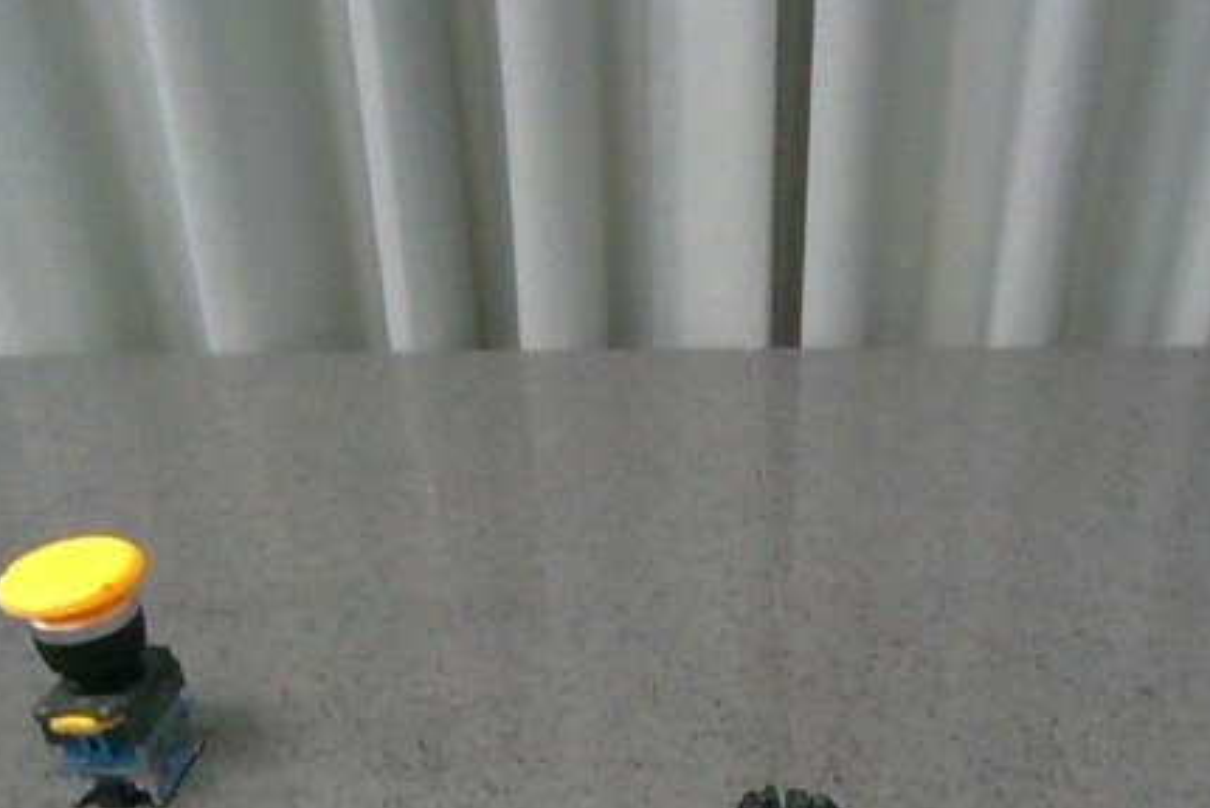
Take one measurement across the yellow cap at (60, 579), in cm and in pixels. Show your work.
Real span ≈ 3.7 cm
Opposite edges: (1, 579), (139, 579)
Span in pixels = 139 - 1 = 138 px
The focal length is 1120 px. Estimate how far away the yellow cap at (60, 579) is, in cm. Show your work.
Distance from the camera = focal length * real span / span in pixels = 1120 * 3.7 / 138 = 30.0 cm
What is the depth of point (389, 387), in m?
0.644
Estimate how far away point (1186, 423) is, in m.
0.586
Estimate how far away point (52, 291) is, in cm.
71.1
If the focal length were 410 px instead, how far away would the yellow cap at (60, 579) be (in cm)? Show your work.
Distance from the camera = focal length * real span / span in pixels = 410 * 3.7 / 138 = 11.0 cm
